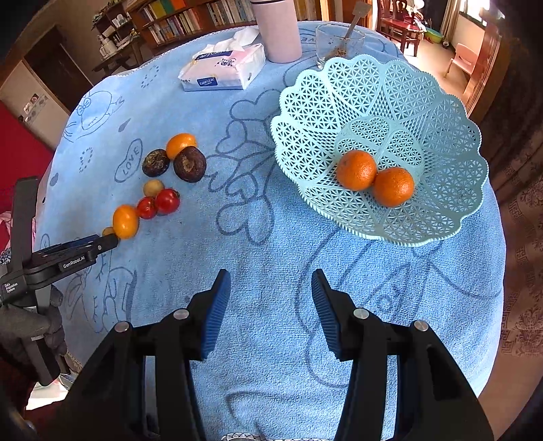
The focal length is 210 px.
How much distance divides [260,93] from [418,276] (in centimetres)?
29.2

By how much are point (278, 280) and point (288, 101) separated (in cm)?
17.4

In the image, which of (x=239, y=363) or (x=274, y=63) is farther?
(x=274, y=63)

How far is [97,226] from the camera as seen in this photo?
0.809 feet

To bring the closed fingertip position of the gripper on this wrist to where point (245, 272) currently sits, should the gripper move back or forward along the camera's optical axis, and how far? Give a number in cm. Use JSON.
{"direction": "forward", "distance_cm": 5.7}

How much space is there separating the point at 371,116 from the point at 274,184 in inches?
5.74

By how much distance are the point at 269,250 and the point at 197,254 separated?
7.5cm

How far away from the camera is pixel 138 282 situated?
20.4 cm

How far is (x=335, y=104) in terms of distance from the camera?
206mm

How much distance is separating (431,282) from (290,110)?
0.216 m

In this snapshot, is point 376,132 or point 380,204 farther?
point 376,132

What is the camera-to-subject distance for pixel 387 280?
0.521 feet

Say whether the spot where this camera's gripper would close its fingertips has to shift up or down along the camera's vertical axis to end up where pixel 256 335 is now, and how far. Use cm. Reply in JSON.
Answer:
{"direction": "down", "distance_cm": 6.4}

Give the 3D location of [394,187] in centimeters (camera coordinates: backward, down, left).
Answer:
(-14.9, -2.9, -10.3)

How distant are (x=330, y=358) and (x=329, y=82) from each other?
0.282 meters

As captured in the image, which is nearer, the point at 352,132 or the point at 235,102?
the point at 352,132

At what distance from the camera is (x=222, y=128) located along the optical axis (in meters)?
0.248

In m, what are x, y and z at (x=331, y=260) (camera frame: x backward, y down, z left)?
(-0.175, 0.033, -0.055)

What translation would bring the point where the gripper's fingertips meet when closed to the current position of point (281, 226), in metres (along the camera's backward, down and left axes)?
(-0.065, -0.033, -0.010)

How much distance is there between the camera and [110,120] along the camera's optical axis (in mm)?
341

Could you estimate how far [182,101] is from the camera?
0.949 feet

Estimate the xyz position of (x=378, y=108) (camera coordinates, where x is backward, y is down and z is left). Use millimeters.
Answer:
(-198, -137, -131)

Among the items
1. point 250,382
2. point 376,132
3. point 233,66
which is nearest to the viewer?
point 250,382

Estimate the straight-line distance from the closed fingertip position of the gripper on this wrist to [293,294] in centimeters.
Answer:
5.5

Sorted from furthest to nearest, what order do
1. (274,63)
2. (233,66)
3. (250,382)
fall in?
(274,63) → (233,66) → (250,382)

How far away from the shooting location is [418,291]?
143 millimetres

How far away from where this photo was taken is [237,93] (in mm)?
263
